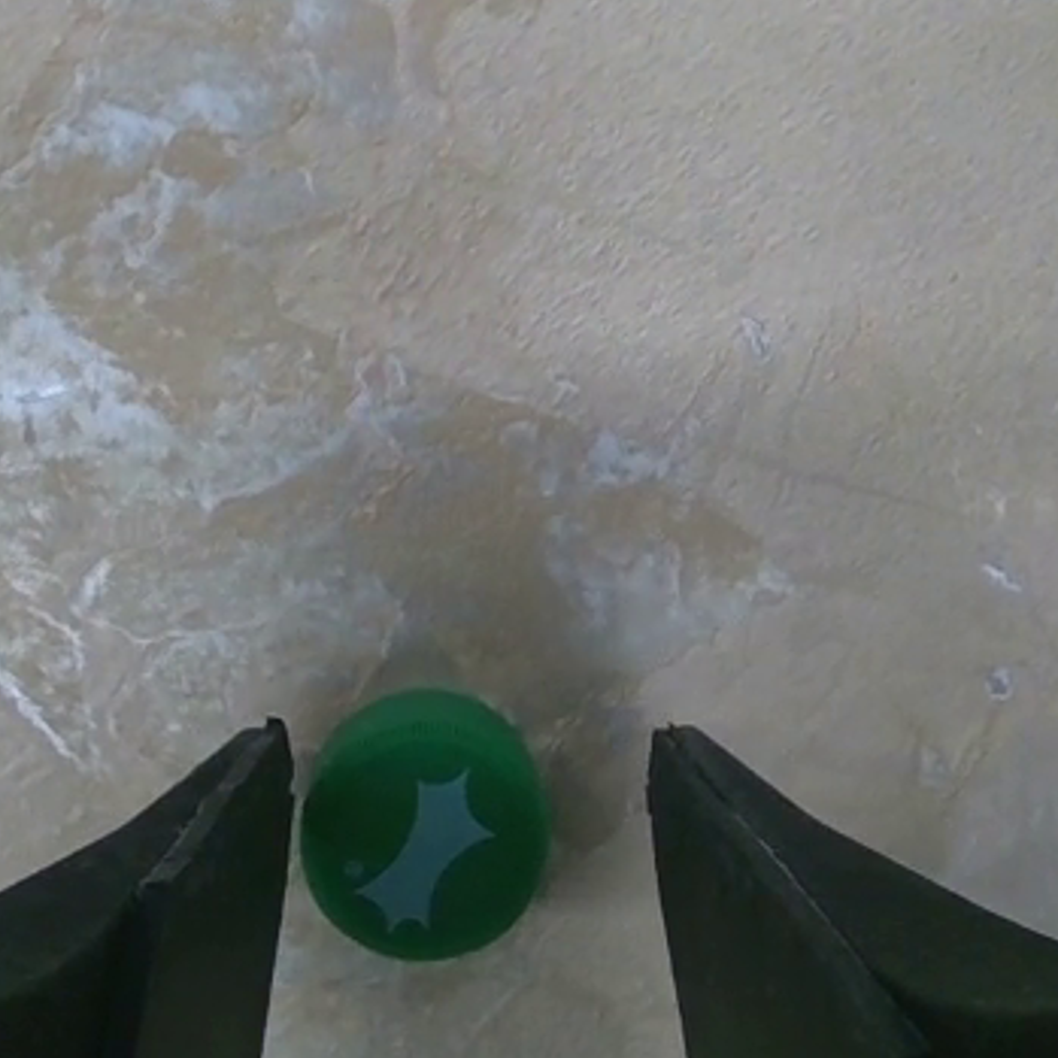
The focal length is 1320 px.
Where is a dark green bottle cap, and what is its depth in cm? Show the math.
Position in the image: (425, 798)
Edge pixels: (424, 689), (424, 959)
Size in pixels = 959 - 689 = 270 px
Real size: about 3.0 cm
Distance from the camera = focal length * real size / size in pixels = 1320 * 3.0 / 270 = 14.7 cm
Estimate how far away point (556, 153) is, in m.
0.162
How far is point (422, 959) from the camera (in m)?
0.148
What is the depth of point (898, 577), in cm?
16.6
